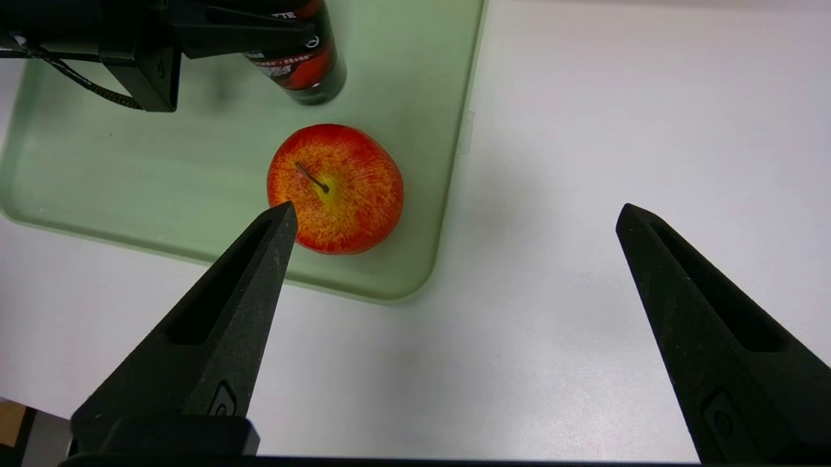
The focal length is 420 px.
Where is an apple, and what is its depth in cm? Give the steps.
Pixel: (333, 170)
Edges: (295, 132), (376, 245)
Span in pixels = √((376 - 295)² + (245 - 132)²) = 139 px
Real span ≈ 7.8 cm
Depth = focal length · real span / span in pixels = 420 · 7.8 / 139 = 23.6 cm
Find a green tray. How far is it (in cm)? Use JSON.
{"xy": [134, 179], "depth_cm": 33.5}
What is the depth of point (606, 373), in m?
0.257
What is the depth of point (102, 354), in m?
0.328
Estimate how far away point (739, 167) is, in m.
0.255
